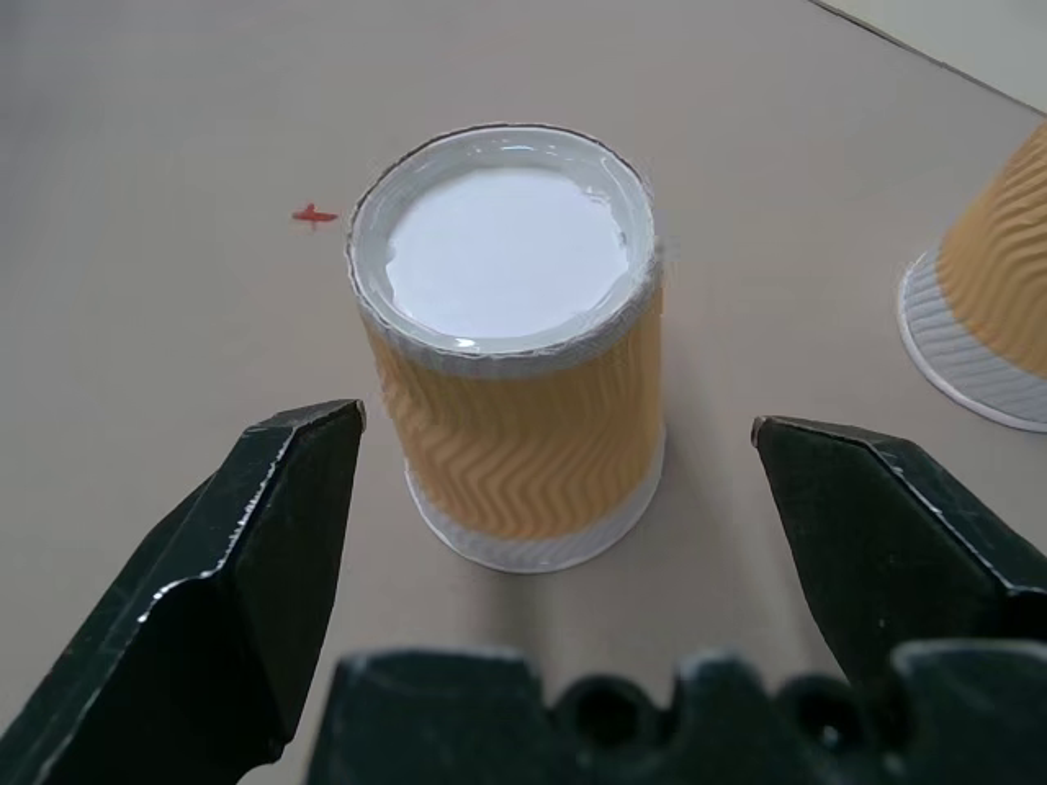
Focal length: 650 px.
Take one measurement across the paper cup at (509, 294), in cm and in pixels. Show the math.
Actual size ≈ 9.9 cm
Edges: (480, 128), (558, 568)
Size in pixels = √((558 − 480)² + (568 − 128)²) = 447 px
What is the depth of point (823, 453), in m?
0.08
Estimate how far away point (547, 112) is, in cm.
25.6
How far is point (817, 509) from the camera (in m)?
0.09
